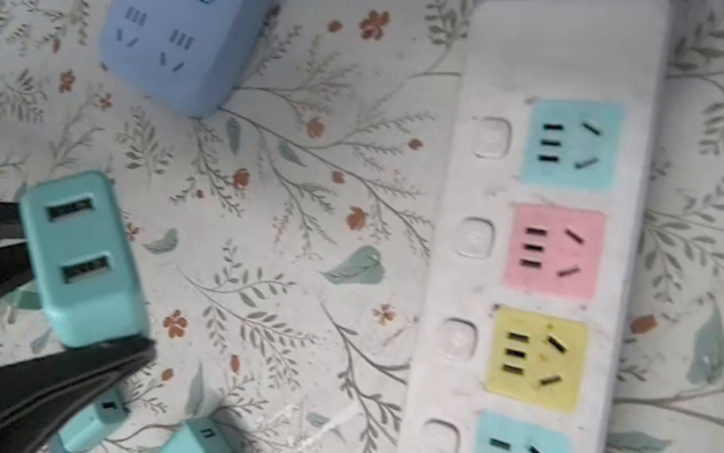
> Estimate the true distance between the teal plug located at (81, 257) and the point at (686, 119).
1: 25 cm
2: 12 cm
1
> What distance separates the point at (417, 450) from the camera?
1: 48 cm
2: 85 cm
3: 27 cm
3
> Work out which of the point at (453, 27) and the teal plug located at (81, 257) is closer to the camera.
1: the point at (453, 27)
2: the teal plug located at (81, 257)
2
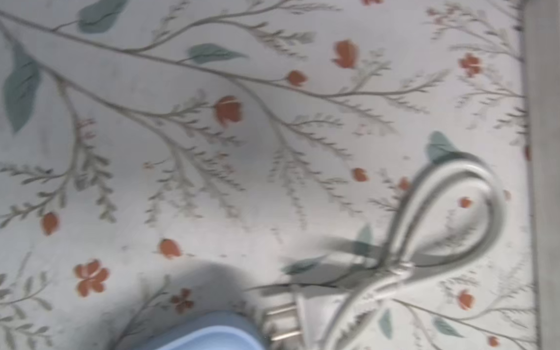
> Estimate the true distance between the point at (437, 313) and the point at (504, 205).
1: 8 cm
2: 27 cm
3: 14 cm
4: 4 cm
1
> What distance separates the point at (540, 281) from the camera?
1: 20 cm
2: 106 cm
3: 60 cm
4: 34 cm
1
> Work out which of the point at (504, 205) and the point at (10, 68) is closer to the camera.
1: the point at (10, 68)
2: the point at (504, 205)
1
